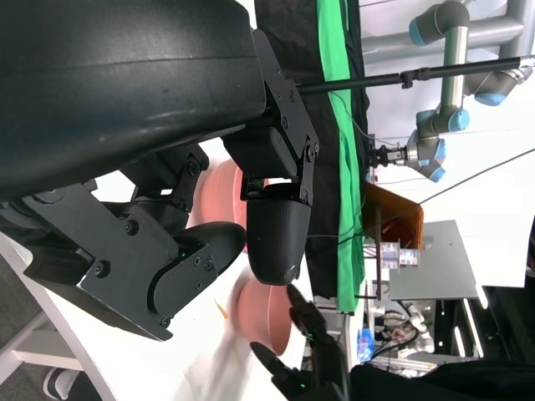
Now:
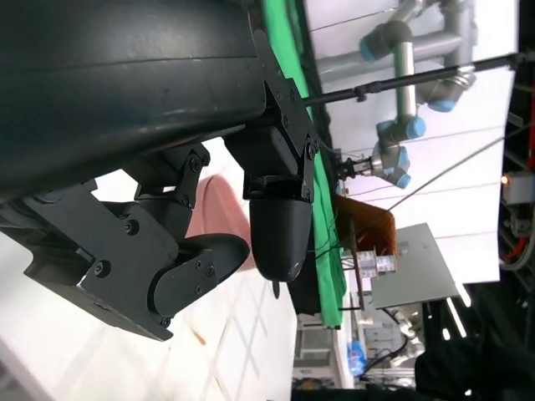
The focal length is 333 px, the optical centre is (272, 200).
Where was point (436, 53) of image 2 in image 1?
[493, 41]
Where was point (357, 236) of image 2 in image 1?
[382, 226]
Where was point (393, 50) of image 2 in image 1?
[445, 34]
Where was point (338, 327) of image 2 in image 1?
[352, 314]
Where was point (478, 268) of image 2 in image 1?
[503, 272]
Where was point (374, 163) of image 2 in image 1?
[410, 153]
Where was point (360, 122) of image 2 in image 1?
[400, 108]
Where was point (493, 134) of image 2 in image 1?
out of view
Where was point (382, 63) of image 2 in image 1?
[431, 47]
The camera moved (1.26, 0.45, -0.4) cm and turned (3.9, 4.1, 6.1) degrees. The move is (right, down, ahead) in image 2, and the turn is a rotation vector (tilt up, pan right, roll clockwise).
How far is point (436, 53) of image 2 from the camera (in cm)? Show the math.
Same point in image 1: (493, 41)
Lens distortion: small
Corrected for the turn = (493, 41) rotated by (-3.9, -4.1, -6.1) degrees = (439, 54)
Disparity in x = 439 - 436 = 3 px, too small to triangulate
Estimated depth ~ 153.2 cm
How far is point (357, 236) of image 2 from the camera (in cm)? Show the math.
Same point in image 1: (382, 226)
Lens distortion: small
Corrected for the turn = (382, 226) rotated by (-3.9, -4.1, -6.1) degrees = (360, 238)
Disparity in x = 360 - 357 = 3 px, too small to triangulate
Estimated depth ~ 126.3 cm
